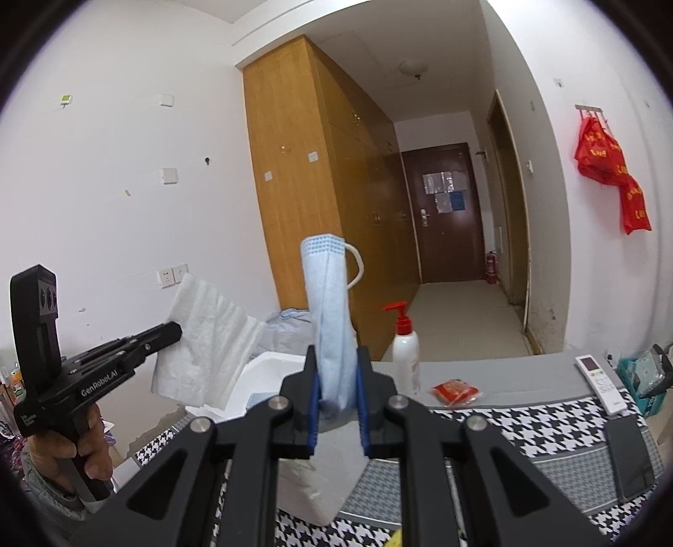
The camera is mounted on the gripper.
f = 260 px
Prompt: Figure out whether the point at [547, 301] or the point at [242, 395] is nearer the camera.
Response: point at [242, 395]

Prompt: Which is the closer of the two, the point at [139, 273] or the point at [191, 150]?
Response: point at [139, 273]

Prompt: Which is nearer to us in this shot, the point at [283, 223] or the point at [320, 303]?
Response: point at [320, 303]

